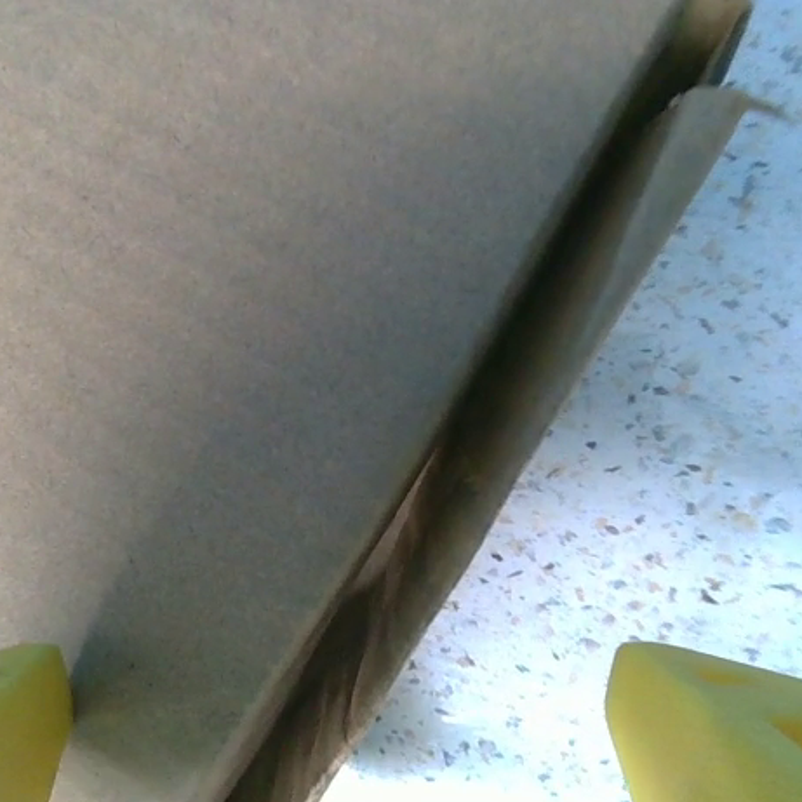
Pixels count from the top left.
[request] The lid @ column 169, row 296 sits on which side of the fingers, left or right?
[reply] left
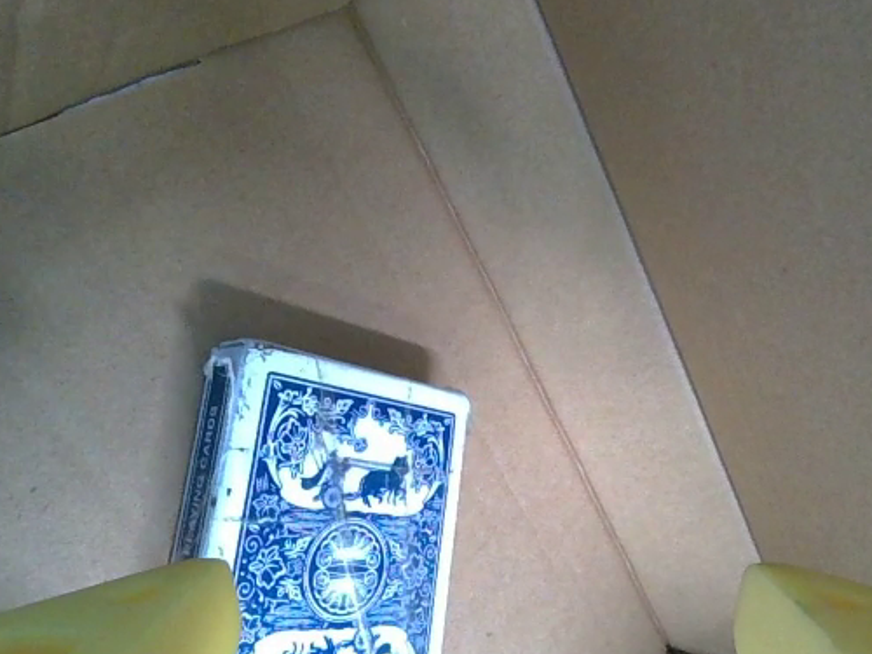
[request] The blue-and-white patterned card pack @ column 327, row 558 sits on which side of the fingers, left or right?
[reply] left
